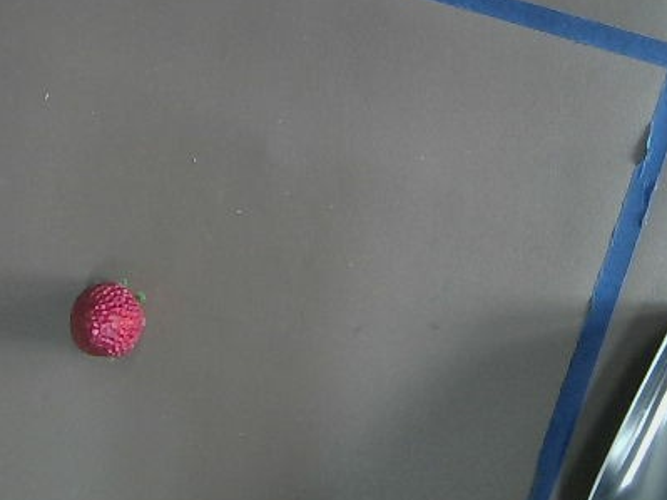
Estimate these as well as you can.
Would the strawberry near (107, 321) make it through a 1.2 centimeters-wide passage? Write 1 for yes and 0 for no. 0
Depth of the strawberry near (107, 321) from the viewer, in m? 0.316
